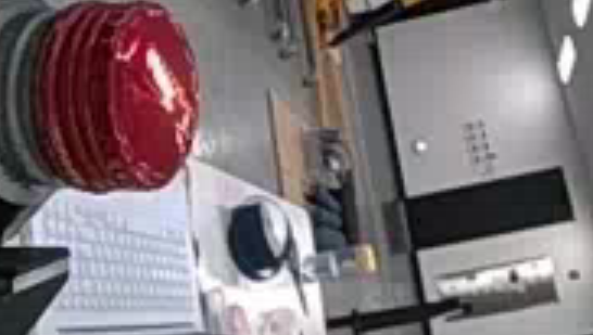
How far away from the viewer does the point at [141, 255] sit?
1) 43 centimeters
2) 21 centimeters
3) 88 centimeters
3) 88 centimeters
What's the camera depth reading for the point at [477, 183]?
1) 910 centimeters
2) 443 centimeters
1) 910 centimeters
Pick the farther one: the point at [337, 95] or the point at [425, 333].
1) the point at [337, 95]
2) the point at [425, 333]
2) the point at [425, 333]
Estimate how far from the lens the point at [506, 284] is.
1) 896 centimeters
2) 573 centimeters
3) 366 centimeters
1) 896 centimeters
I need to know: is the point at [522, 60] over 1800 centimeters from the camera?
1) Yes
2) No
2) No
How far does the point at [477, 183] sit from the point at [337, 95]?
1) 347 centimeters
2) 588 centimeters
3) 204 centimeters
1) 347 centimeters
